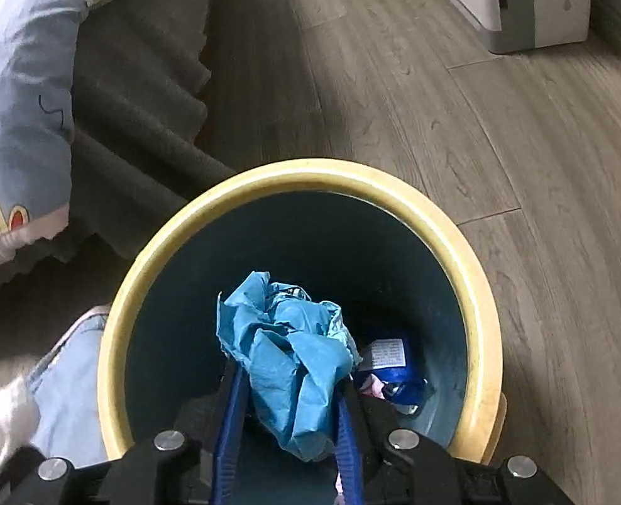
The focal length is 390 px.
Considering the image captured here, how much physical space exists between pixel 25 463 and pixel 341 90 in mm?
697

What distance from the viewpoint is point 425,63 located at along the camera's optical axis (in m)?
0.625

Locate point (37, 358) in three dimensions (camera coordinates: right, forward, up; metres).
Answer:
(-0.596, 0.668, -0.224)

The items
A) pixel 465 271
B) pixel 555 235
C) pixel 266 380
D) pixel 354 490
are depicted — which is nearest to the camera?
pixel 354 490

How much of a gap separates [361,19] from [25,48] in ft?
2.399

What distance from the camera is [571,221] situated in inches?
16.63

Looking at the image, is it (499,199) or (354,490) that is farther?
(499,199)

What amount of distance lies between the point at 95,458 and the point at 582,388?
1.613ft

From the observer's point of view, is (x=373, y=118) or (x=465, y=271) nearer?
(x=465, y=271)

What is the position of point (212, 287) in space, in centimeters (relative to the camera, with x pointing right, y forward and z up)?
(-7.9, 30.7, -2.8)

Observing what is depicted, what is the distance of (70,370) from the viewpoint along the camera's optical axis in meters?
0.286

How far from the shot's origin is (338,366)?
0.104m

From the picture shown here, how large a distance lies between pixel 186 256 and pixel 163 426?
5.17 inches

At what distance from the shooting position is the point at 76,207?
398 mm

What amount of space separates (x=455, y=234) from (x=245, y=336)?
12.9 centimetres

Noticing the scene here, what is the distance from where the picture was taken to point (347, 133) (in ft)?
2.011

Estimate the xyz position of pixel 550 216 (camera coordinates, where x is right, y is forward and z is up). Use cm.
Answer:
(31.5, 43.6, 5.2)

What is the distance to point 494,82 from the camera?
21.92 inches

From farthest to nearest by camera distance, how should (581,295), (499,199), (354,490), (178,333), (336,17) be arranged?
(336,17), (499,199), (581,295), (178,333), (354,490)

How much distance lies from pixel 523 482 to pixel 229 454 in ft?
0.218

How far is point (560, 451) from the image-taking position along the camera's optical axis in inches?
12.49

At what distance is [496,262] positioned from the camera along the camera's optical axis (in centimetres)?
44.1

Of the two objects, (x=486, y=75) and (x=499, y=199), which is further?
(x=486, y=75)
